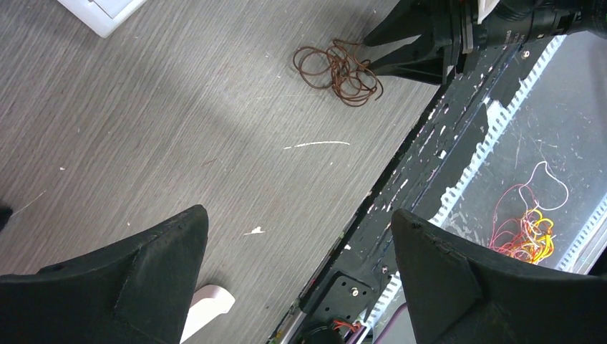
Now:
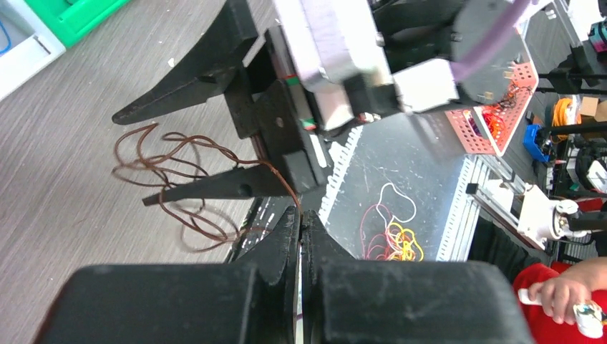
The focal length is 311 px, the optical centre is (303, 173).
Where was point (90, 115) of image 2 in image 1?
[232, 31]
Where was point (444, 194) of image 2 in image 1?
[600, 182]
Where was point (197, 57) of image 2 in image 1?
moved
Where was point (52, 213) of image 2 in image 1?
[184, 148]
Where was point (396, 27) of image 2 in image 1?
out of view
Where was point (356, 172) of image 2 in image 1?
[510, 142]
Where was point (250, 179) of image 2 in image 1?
moved
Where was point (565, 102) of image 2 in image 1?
out of view
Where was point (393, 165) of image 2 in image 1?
[553, 138]
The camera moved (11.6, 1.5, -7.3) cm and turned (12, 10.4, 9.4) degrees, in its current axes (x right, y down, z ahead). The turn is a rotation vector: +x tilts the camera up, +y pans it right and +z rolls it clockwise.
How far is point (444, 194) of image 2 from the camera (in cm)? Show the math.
Match in image 1: (600, 182)
Lens distortion: small
Without the rotation = (600, 182) rotated by (-12, -10.4, -9.4) degrees = (513, 204)
Shift in x = 513 - 444 = 69 px
Pixels from centre = 513 - 303 = 210 px
Depth = (focal length * move right - pixels from centre * move ahead) / shift = (311 * 11.6 - 210 * (-7.3)) / 69 = (3607.6 - (-1533)) / 69 = 5140.6 / 69 = 74.5 cm
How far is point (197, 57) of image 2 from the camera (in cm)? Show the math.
Match in image 1: it moved, so can't triangulate
Depth by eye ≈ 17.5 cm
